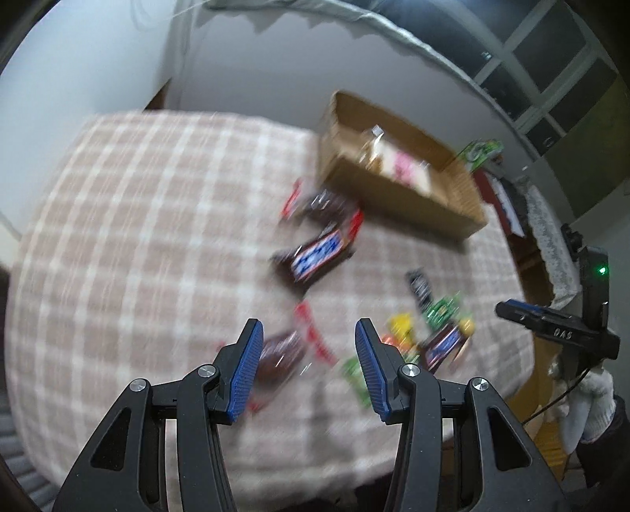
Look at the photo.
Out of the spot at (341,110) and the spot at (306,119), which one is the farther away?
the spot at (306,119)

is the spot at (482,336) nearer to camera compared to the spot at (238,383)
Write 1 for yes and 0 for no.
0

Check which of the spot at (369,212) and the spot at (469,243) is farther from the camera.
the spot at (469,243)

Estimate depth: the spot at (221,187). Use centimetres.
22.4 centimeters

